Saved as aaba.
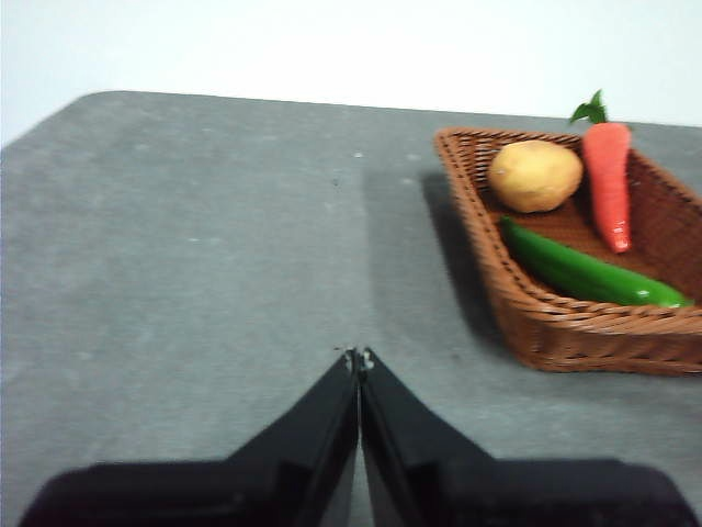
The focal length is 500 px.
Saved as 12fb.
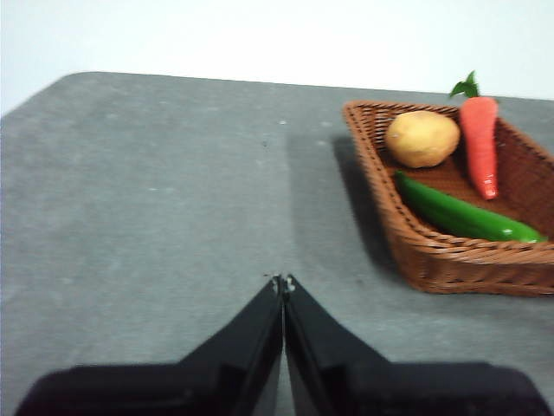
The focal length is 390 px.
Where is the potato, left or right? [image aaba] Right.
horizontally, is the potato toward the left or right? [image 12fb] Right.
